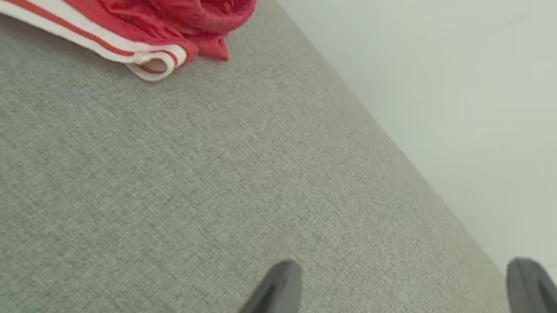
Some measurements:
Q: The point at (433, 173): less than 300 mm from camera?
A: no
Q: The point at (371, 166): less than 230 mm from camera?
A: no
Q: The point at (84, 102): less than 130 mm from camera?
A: no
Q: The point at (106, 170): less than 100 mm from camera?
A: no
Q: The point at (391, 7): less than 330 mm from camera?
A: no
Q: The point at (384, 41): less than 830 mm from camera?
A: yes
